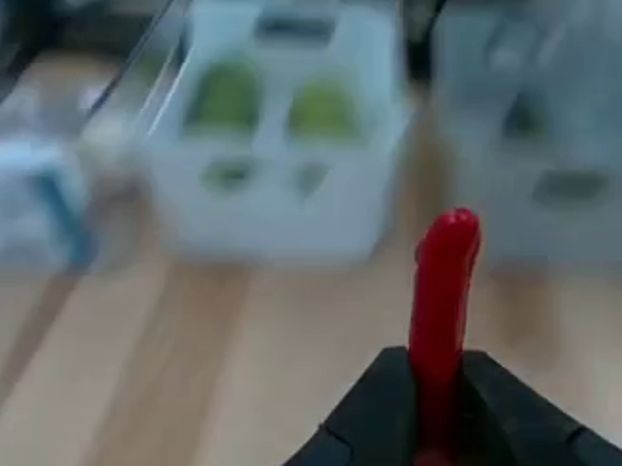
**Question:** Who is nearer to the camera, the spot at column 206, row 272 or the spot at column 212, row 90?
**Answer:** the spot at column 206, row 272

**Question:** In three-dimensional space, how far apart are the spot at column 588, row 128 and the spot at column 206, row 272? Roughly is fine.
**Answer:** 31cm

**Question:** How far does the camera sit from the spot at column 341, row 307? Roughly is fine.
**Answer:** 33cm

